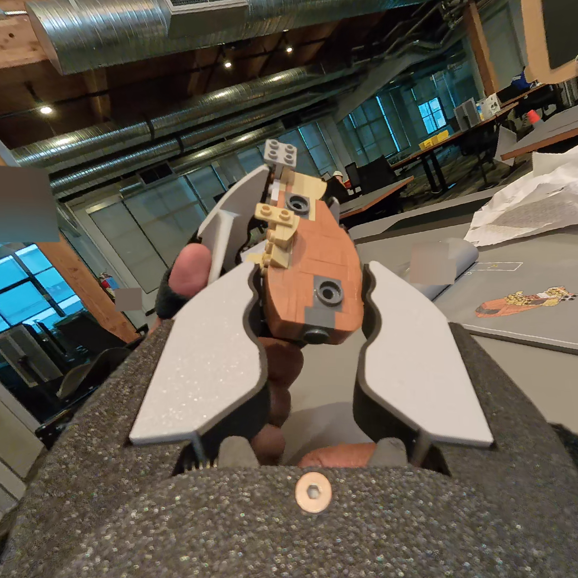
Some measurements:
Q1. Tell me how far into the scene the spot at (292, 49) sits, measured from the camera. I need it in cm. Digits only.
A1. 470

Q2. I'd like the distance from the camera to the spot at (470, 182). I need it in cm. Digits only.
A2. 423

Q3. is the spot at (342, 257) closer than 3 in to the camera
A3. no

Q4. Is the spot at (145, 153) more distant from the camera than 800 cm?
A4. no

